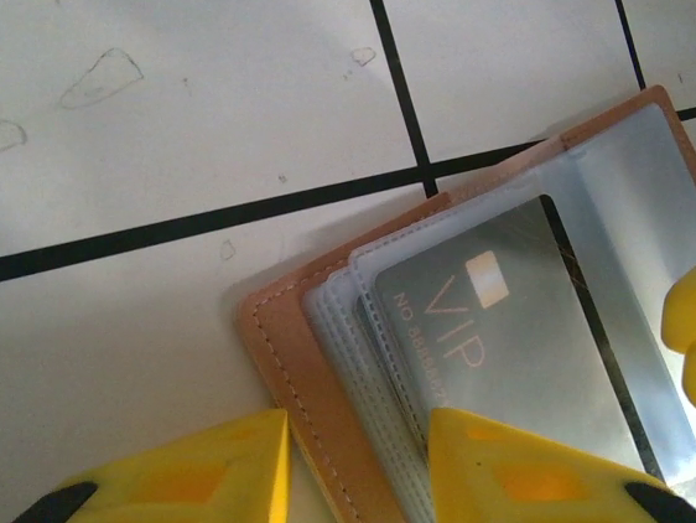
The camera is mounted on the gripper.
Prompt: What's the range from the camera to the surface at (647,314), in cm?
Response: ~13.3 centimetres.

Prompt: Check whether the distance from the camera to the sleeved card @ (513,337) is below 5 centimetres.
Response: No.

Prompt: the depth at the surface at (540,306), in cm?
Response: ~11.6 centimetres.

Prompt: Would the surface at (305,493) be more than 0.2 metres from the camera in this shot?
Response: No.

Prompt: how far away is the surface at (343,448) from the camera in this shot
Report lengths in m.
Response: ~0.098 metres.

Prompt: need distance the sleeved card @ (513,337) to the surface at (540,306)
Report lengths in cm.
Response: ~1.1 centimetres.

